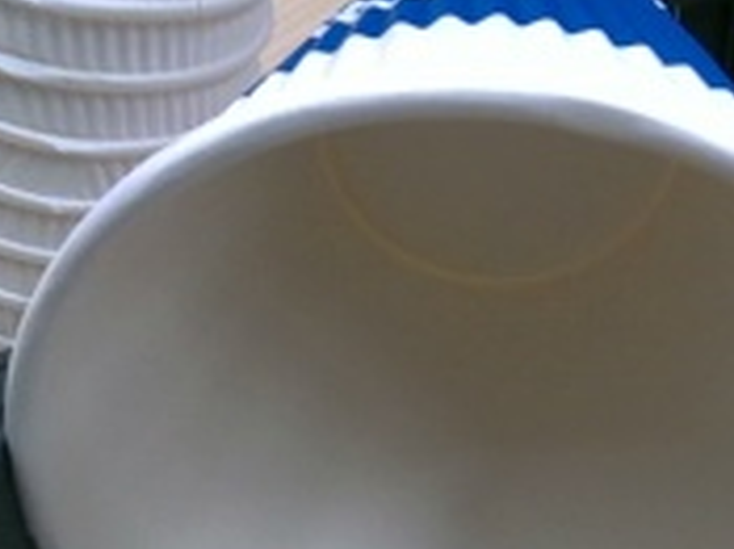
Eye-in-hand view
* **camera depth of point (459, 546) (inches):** 4.1
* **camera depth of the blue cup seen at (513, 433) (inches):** 4.6
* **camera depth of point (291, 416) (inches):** 4.4
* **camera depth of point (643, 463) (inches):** 3.9
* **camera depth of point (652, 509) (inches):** 3.8
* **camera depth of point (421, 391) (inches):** 5.0
